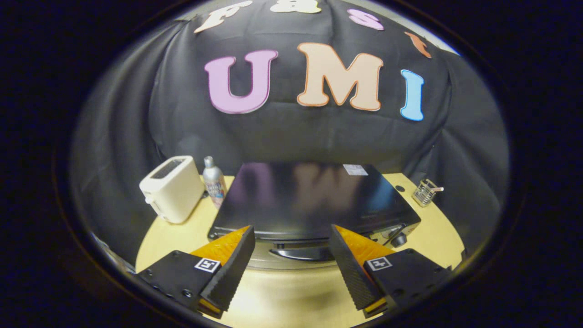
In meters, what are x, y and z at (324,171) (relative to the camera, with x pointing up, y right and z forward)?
(-0.002, 0.064, 0.317)

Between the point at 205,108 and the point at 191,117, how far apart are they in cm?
8.7

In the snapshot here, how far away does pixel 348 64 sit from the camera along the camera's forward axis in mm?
403

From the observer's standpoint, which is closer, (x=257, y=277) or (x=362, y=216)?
(x=362, y=216)

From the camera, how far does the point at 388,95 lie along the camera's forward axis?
478mm

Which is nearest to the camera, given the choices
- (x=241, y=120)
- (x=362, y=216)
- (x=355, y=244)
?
(x=355, y=244)

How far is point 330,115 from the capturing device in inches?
21.10

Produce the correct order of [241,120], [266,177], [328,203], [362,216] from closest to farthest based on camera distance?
1. [362,216]
2. [328,203]
3. [266,177]
4. [241,120]

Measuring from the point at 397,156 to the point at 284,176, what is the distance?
67.8cm

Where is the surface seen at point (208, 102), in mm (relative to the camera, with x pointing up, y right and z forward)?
(324, -359, 484)

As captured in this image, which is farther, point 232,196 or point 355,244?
point 232,196

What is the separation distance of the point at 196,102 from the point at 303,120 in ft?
1.572

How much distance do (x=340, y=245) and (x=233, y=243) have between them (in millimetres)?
88

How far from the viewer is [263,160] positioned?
642 mm

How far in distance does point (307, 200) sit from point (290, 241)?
0.083 m

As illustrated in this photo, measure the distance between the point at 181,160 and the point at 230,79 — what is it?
0.396 meters

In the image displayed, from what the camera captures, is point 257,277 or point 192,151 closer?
point 257,277

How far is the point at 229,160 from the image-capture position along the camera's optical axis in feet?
2.081

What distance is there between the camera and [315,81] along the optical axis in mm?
451

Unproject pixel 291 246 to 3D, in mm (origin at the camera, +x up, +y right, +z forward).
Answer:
(-109, -5, 163)

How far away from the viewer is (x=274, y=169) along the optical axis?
31.4 centimetres

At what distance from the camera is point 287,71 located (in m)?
0.428

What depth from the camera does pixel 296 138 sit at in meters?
0.591
